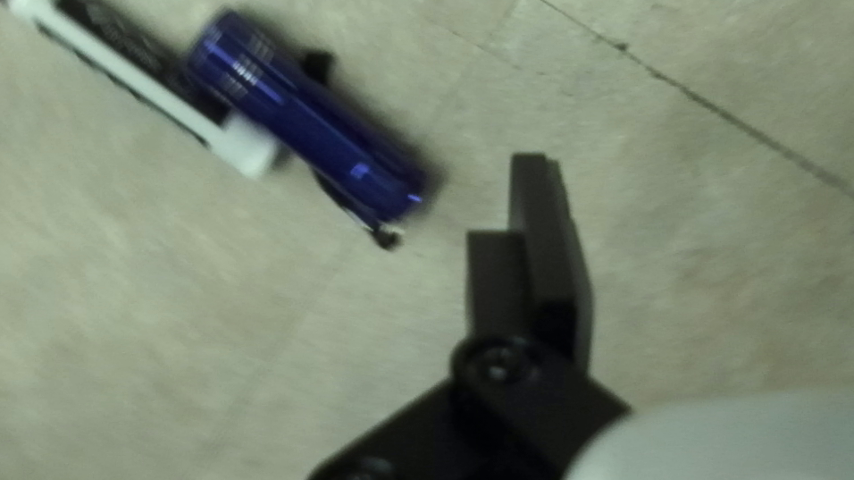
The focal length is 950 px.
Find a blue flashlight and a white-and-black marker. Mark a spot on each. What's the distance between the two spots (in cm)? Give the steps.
Blue flashlight: pixel (298, 115), depth ≈ 30.3 cm
White-and-black marker: pixel (131, 63), depth ≈ 30.1 cm
Offset in the image plane ≈ 5.5 cm
Depth offset = 30.3 - 30.1 = 0.2 cm
Straight-line distance = √(offset in the image plane² + depth offset²) = √(5.5² + 0.2²) = 5.5 cm
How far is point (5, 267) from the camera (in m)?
0.355
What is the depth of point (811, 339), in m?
0.388
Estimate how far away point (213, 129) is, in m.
0.313
